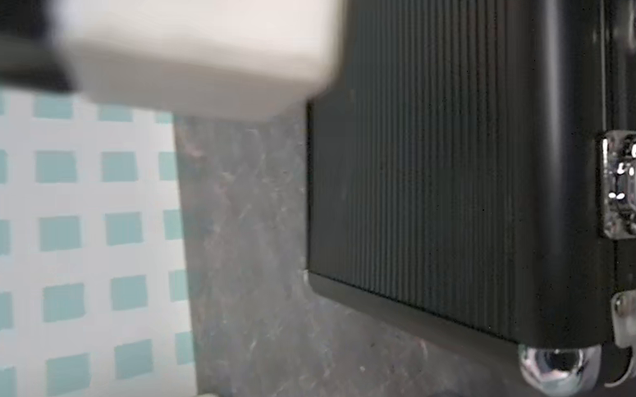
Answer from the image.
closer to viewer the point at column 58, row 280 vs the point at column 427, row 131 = the point at column 427, row 131
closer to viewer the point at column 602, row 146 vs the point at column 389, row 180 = the point at column 602, row 146
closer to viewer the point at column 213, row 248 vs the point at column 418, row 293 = the point at column 418, row 293
